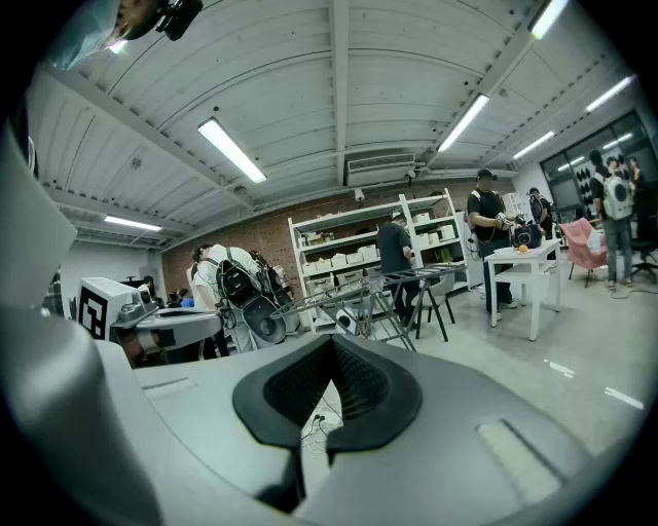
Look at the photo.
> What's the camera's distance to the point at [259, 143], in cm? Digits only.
171.5
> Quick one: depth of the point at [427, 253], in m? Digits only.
2.911
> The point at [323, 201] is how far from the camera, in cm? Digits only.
317.0
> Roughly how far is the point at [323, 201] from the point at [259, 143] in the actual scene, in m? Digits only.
1.702
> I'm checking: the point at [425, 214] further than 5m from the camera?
no
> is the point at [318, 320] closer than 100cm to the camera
no
